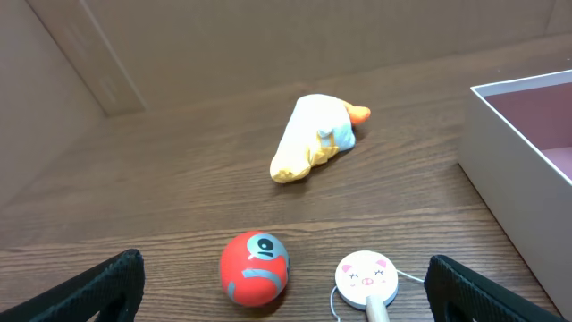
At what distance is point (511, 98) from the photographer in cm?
27.2

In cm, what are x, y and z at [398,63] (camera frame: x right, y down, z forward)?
(21.6, -19.2, 56.4)

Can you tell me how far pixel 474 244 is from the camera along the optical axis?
24.8 centimetres

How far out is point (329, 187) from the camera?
34.2 centimetres

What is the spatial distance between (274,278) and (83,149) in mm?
553

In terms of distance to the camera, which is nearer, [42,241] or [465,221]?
[465,221]

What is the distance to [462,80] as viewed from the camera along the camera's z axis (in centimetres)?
46.8

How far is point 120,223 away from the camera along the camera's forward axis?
37.6cm

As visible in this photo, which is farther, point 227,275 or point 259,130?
point 259,130

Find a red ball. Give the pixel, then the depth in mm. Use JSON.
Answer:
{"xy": [255, 267], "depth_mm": 219}

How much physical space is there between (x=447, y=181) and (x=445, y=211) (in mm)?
43

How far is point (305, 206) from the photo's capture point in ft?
1.07

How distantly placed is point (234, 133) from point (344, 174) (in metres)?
0.22

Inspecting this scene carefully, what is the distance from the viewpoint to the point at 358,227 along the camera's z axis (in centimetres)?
28.8

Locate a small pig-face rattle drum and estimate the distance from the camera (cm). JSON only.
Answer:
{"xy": [365, 277], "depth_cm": 23.6}

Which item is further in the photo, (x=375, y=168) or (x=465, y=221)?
(x=375, y=168)

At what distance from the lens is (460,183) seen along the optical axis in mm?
303

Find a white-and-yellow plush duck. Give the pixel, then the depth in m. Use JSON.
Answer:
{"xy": [312, 135], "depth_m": 0.346}

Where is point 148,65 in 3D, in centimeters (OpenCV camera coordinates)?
(-28.9, -20.1, 60.2)

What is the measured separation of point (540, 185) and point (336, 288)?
16.7cm
